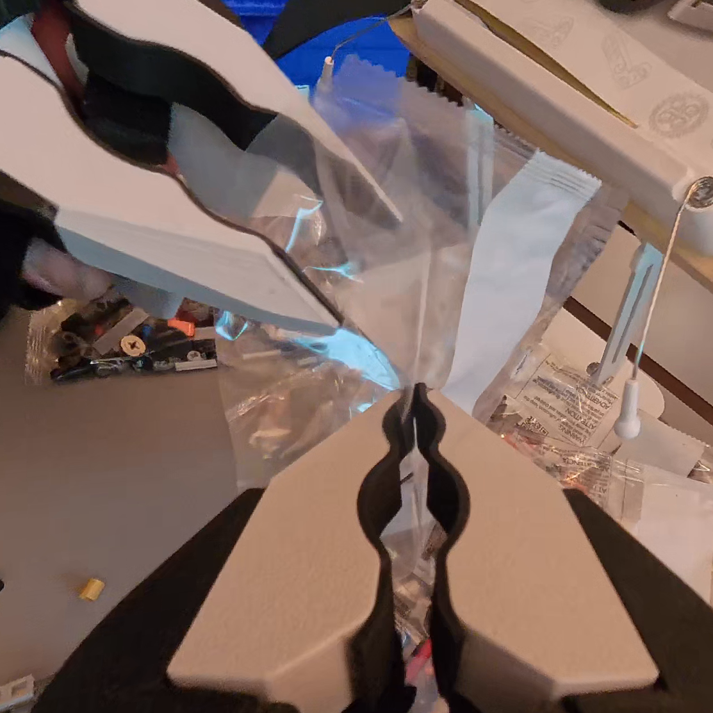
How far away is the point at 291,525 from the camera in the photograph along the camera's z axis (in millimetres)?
84

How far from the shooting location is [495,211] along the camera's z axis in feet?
0.497

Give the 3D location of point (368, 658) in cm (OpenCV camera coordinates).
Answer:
(0.2, 4.2, 6.6)

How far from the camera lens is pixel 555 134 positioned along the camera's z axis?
0.243 meters

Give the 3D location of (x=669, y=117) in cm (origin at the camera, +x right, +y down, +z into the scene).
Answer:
(12.6, -9.2, 20.9)

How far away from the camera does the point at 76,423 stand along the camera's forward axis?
29.6 centimetres

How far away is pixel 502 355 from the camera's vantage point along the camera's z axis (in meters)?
0.156

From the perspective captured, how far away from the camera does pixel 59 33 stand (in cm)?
17.0

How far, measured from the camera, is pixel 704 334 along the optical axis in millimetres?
431

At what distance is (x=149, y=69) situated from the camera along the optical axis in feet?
0.518

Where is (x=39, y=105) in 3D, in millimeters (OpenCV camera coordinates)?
(-68, -53, 135)

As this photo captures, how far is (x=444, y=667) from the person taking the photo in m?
0.071
